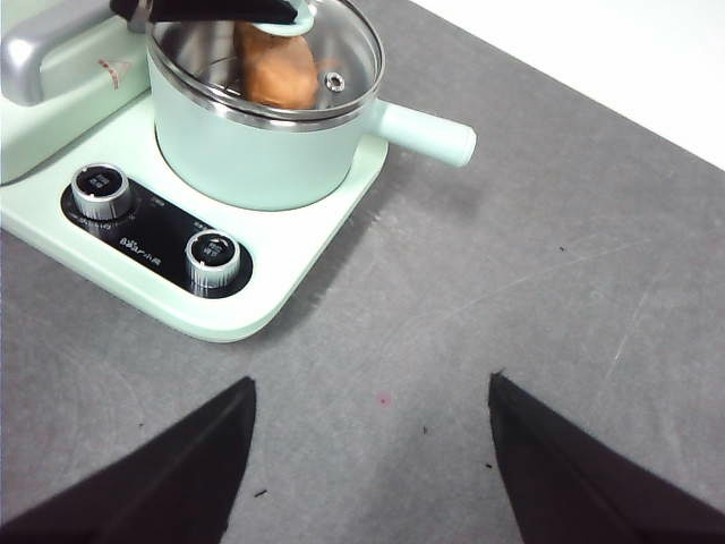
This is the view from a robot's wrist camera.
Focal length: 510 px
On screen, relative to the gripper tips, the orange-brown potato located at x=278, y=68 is higher.
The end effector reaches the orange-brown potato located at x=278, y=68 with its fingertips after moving 6.3 centimetres left, 7.4 centimetres up and 26.6 centimetres forward.
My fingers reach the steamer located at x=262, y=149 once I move 7.0 centimetres left, 2.7 centimetres up and 22.6 centimetres forward.
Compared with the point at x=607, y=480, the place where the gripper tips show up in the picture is higher.
